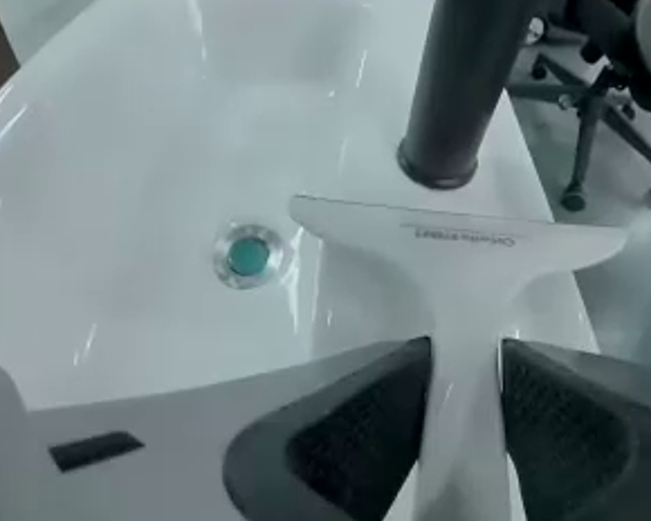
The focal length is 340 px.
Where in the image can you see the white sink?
(135,106)

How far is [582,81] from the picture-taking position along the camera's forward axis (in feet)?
2.364

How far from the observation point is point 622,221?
2.136 feet

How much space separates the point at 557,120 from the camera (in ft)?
2.759

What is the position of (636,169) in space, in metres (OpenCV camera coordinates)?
(0.940, -0.247, 0.723)

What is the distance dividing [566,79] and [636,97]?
44.5 centimetres

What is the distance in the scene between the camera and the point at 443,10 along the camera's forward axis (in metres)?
0.100

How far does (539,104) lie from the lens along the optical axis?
0.879 meters

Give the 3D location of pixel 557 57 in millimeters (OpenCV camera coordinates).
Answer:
(909, -835, 1000)

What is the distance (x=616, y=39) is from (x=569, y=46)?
102.1cm

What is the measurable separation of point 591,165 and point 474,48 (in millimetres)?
966

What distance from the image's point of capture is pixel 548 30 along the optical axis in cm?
97.1

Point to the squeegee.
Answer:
[452,261]

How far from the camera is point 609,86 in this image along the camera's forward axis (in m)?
0.562

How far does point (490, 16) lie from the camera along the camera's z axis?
90mm
